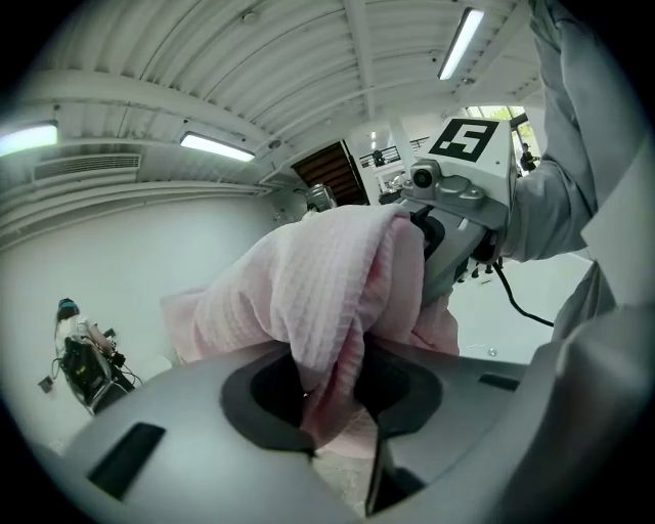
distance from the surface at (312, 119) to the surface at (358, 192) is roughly 2.564 m
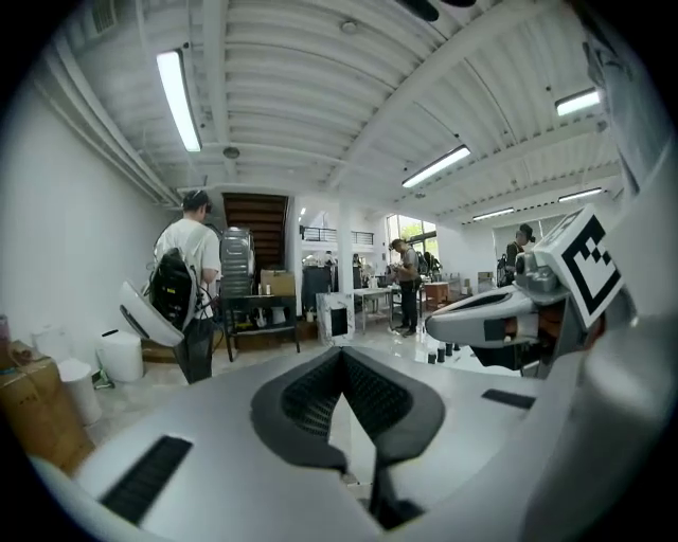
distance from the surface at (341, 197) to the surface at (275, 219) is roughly 1.482 m
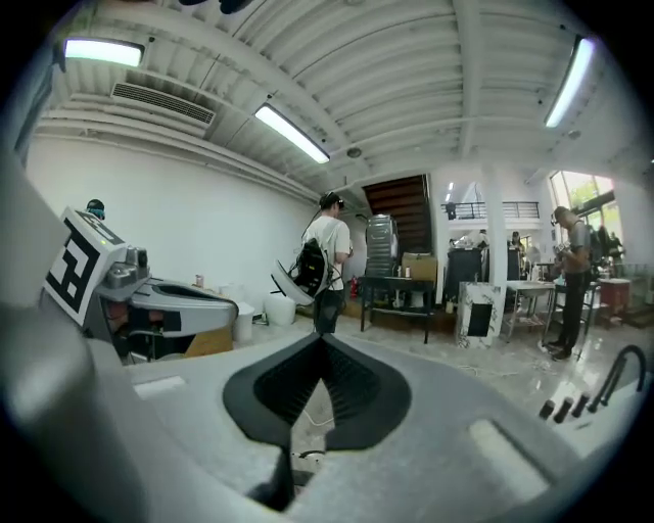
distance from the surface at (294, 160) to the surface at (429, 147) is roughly 2.237 m
